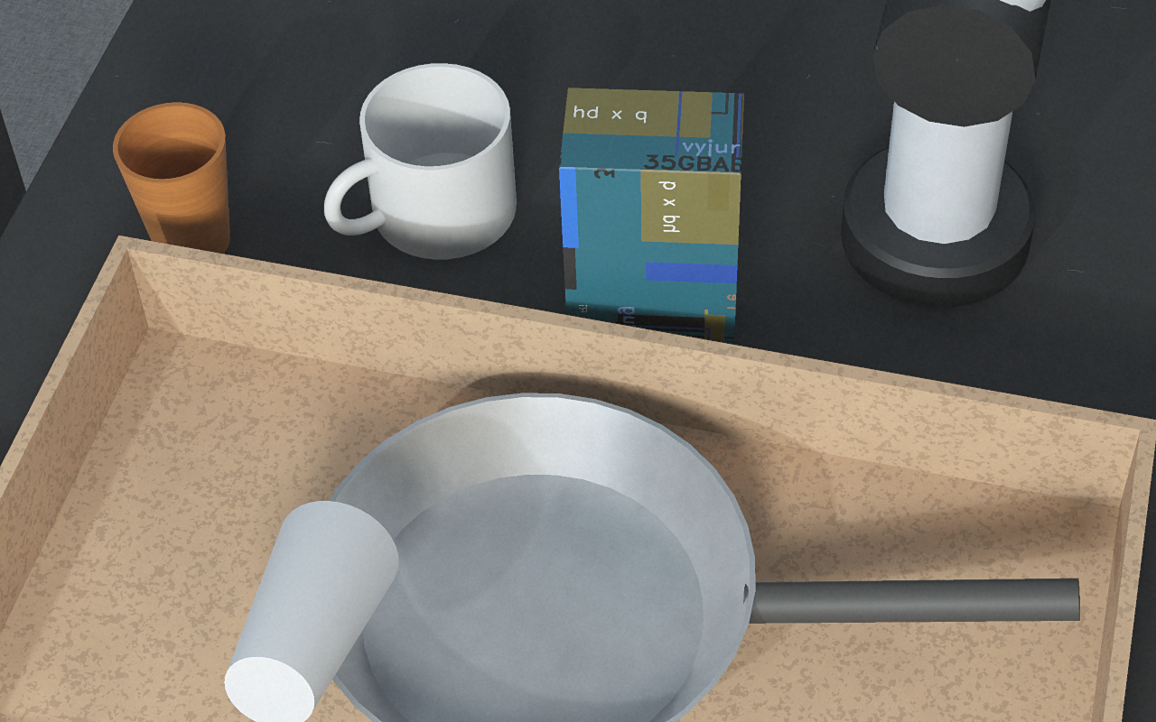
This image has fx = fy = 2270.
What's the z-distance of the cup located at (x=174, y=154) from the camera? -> 1.40 m
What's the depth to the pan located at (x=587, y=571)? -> 1.25 m
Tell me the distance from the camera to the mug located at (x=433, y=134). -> 1.45 m
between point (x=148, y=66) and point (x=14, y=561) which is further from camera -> point (x=148, y=66)
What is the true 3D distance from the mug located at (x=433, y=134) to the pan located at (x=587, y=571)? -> 0.34 m
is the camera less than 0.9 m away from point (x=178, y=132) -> no
